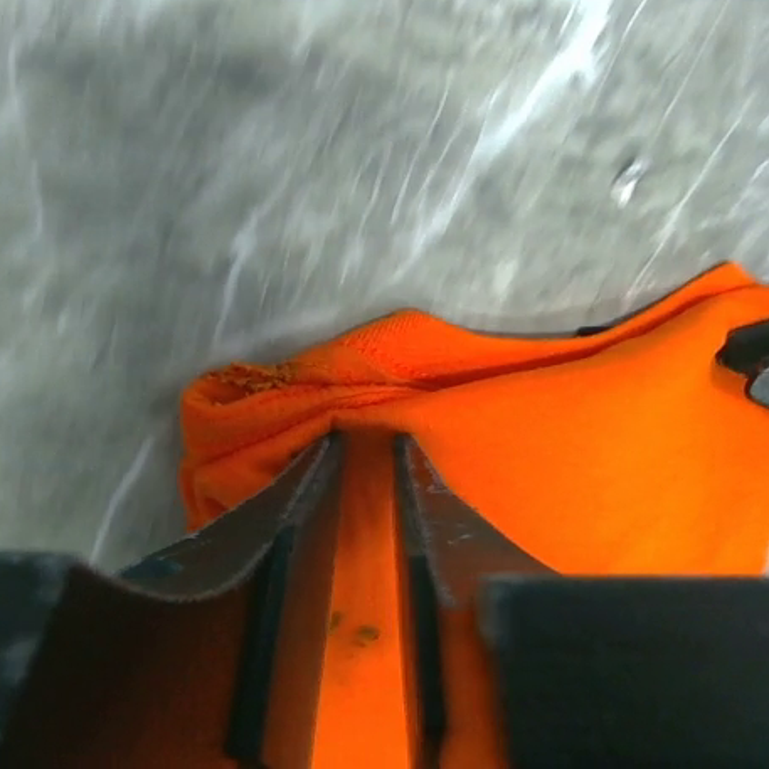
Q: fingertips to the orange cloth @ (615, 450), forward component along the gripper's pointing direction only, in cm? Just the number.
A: 2.9
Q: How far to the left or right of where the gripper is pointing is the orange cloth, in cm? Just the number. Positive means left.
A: -7.5
